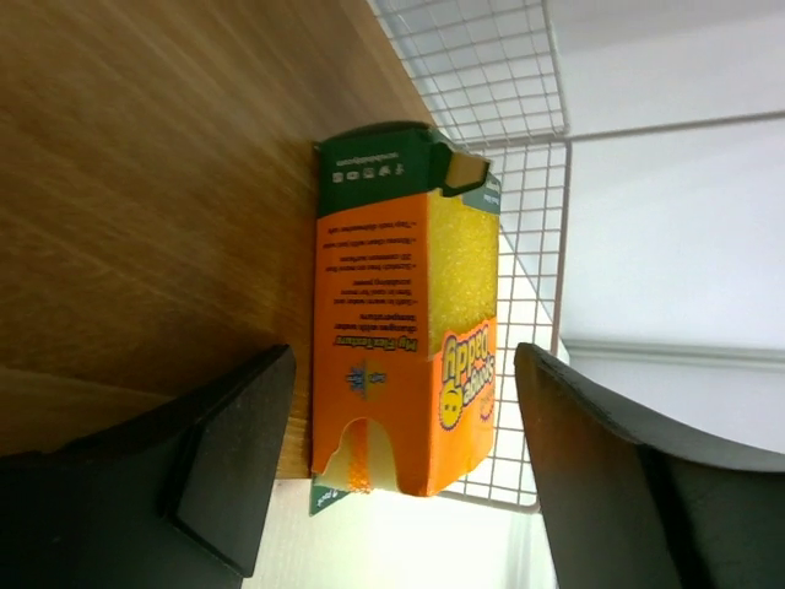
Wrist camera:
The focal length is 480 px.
Input: State whether the Sponge Daddy pack lies to the right or left of the wooden board at pixel (162,122) as seen in the image.
Output: right
Input: In the image, should the Sponge Daddy pack move up or down to reach the wooden board at pixel (162,122)?
Output: up
